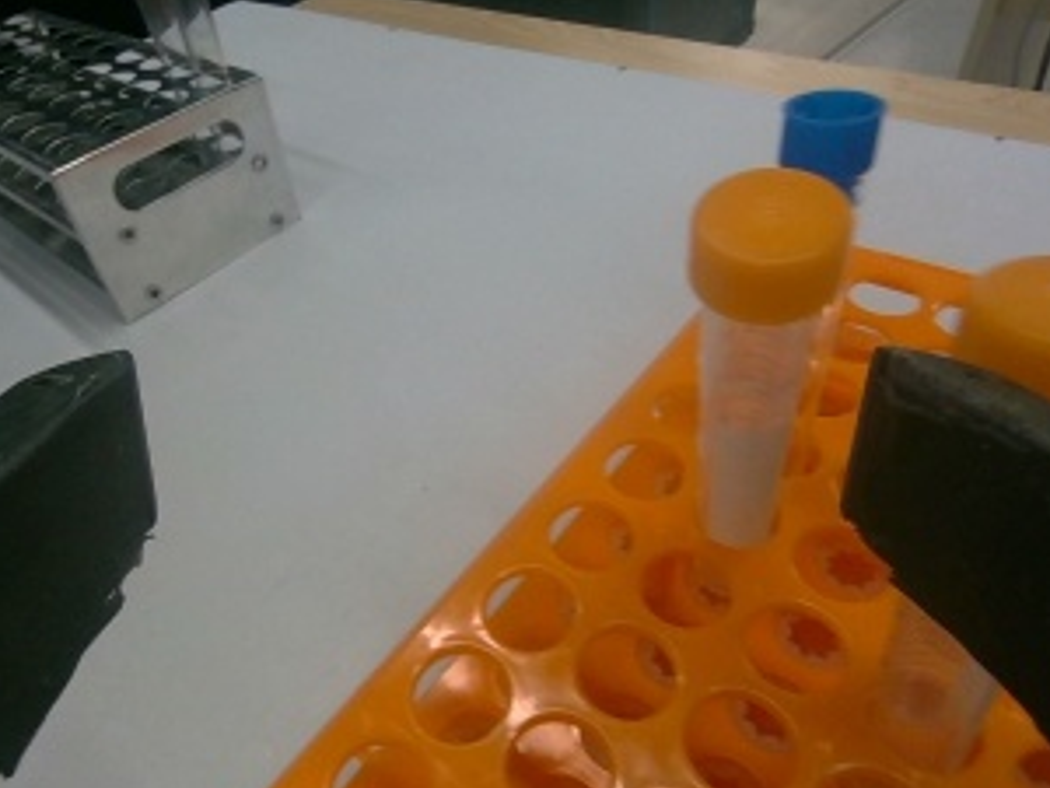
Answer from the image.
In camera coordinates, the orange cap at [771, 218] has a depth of 4.0 in.
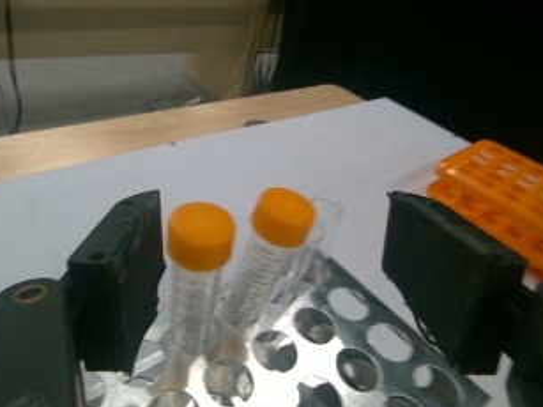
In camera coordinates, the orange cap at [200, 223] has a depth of 4.5 in.
